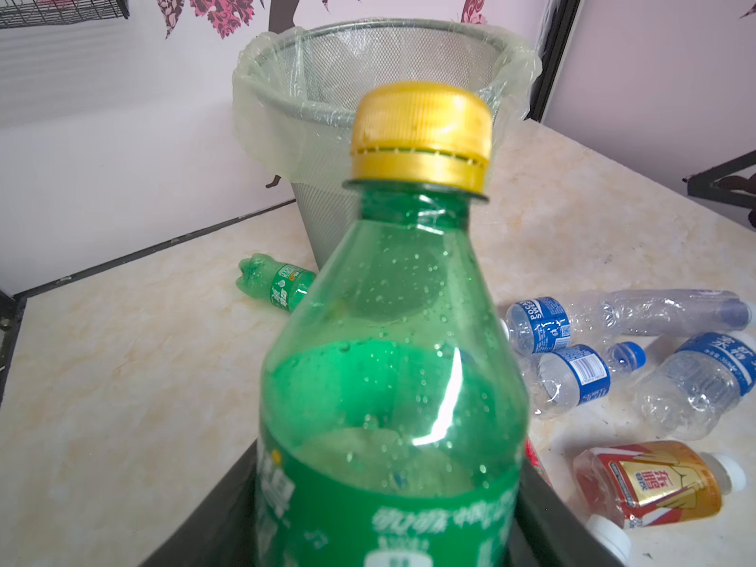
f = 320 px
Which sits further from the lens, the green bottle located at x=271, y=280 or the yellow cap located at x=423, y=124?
the green bottle
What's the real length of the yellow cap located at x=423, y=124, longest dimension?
3.0 centimeters
